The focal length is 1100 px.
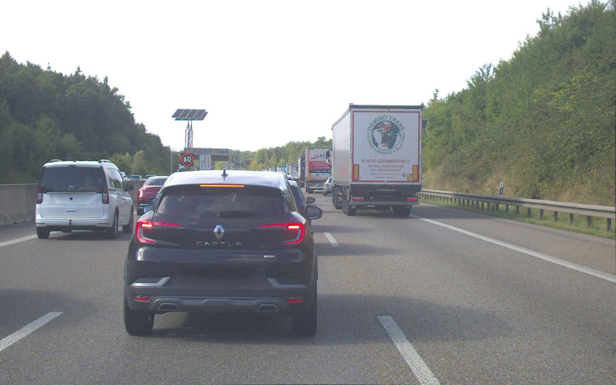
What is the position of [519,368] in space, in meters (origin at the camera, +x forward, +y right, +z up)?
(8.82, 1.71, -1.43)

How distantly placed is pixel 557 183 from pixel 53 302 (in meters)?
40.6

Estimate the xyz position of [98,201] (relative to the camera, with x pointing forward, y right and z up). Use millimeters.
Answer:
(24766, -4678, -287)

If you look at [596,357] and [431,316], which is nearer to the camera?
[596,357]

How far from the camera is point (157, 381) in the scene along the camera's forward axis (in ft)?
26.7

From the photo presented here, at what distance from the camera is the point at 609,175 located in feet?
138

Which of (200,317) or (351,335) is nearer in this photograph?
(200,317)

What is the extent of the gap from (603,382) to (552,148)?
152 ft

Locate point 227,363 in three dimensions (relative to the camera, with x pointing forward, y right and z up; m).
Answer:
(9.07, -0.65, -1.43)

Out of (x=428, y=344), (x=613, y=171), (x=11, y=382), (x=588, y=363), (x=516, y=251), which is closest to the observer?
(x=11, y=382)

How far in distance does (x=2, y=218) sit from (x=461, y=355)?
23.4m

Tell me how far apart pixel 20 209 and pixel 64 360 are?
24.7 metres

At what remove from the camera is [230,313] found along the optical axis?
9484 mm

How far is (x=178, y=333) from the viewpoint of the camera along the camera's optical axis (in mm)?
10273

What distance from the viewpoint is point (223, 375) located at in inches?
338

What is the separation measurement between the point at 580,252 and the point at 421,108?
673 inches

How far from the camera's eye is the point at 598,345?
9.92 meters

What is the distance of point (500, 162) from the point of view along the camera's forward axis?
67222 millimetres

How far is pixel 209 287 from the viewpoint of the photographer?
9.55 metres

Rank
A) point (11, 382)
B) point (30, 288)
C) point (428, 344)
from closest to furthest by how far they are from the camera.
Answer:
point (11, 382) → point (428, 344) → point (30, 288)

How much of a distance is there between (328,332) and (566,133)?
4660 centimetres

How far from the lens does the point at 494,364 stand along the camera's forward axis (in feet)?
29.7

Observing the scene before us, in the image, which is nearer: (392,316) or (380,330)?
(380,330)
